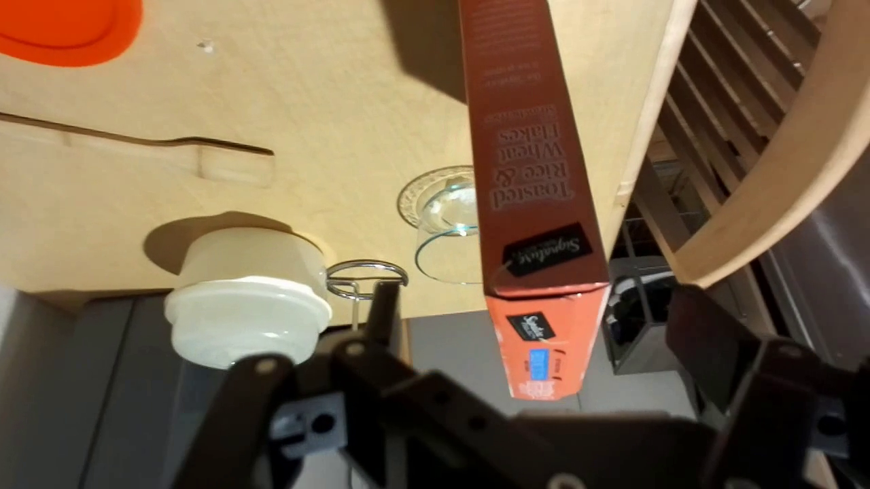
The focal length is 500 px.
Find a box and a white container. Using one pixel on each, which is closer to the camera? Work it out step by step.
Box: pixel (542, 250), depth ≈ 19.8 cm
White container: pixel (246, 310), depth ≈ 58.9 cm
Compare the depths: 19.8 < 58.9
Closer to the camera: box
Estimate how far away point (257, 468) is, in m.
0.081
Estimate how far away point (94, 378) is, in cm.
72.7
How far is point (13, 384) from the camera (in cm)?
74.8
